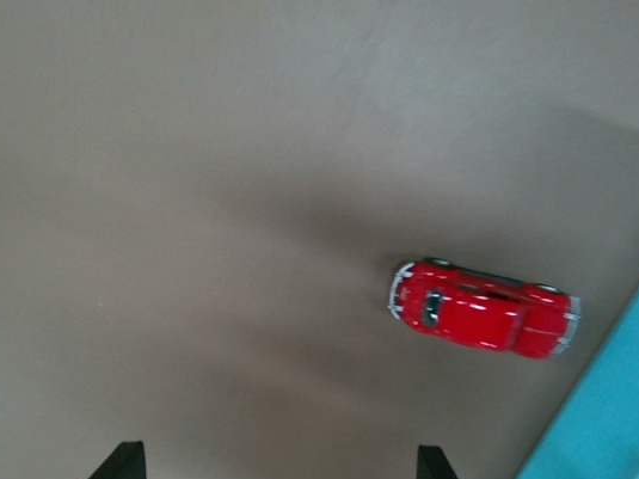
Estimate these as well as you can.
<question>Which direction of camera yaw, right or left, would take the red beetle toy farther from the middle of the image?</question>
<answer>left</answer>
<question>Would a gripper nudging the red beetle toy straight to the image's vertical midline push it right or left?</question>
<answer>left</answer>
<question>Before grasping, the arm should get the blue box at column 637, row 442 into the image centre. Should the camera yaw right or left?</question>
<answer>right</answer>
<question>If you stood in front of the camera, facing it, which way, left or right, would you turn your head to look straight at the blue box at column 637, row 442?</question>
<answer>left</answer>
